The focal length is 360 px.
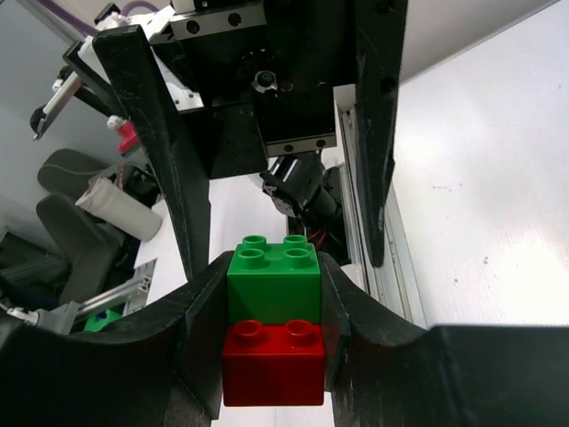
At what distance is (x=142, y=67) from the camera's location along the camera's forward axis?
15.9 centimetres

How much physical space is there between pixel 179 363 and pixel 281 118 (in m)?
0.160

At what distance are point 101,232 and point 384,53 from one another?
2141 millimetres

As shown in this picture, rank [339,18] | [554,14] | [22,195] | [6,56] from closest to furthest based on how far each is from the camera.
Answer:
1. [339,18]
2. [554,14]
3. [6,56]
4. [22,195]

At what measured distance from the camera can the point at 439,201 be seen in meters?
0.488

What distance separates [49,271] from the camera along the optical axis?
2.672 meters

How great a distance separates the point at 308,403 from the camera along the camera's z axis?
0.362ft

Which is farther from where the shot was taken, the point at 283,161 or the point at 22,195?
the point at 22,195

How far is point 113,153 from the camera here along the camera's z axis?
2607 millimetres

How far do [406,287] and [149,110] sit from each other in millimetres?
385

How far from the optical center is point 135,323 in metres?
0.075

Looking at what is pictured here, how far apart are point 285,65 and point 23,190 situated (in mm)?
2841

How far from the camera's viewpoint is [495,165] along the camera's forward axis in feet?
1.523

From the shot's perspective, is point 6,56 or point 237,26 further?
point 6,56

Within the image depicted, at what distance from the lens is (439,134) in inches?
21.65

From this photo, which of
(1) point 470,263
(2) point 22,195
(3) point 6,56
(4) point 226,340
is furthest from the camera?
(2) point 22,195

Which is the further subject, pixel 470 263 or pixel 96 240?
pixel 96 240

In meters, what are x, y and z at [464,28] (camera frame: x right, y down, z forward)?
(0.321, -0.328, 0.630)

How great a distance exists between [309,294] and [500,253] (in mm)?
372

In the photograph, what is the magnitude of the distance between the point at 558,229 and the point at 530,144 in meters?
0.128

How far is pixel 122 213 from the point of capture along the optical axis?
2.809 feet

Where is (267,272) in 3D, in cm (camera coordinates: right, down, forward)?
(-0.6, 1.9, 11.6)

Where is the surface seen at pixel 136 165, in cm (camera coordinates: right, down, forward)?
(-106.8, -34.8, 261.3)
